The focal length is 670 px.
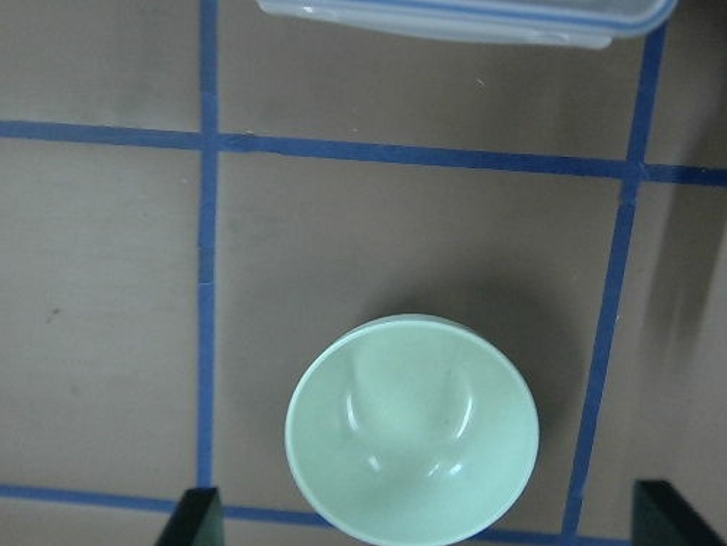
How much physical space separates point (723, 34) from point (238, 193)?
0.274 metres

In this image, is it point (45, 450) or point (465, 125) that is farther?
point (45, 450)

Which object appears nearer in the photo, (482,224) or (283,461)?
(482,224)

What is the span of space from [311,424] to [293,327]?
0.059m

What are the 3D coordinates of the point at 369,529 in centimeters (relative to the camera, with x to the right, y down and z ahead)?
(0.3, 14.4, 38.3)

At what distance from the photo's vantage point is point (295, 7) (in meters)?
0.294

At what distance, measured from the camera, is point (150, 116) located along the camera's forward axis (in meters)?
0.378

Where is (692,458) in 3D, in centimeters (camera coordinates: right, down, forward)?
(20.2, 11.4, 41.4)

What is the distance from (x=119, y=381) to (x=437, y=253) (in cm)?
21.4

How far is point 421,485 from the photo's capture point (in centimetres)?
40.8

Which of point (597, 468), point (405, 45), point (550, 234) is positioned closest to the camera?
point (405, 45)

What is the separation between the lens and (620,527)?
43.1 cm

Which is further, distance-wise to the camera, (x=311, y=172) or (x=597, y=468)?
(x=597, y=468)

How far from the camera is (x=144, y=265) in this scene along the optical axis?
403 millimetres

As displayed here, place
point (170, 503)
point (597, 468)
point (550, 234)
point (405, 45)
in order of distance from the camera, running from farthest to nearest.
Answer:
point (170, 503) → point (597, 468) → point (550, 234) → point (405, 45)

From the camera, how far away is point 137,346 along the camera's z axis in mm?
419

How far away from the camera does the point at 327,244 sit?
0.393 m

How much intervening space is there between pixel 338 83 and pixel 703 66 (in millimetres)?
193

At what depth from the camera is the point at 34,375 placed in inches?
16.89

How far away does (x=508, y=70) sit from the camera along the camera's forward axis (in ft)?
1.177

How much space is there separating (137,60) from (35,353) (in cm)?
19.3

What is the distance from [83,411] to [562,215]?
31.9cm

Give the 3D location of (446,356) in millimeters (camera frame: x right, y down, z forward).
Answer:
(49, 49, 401)
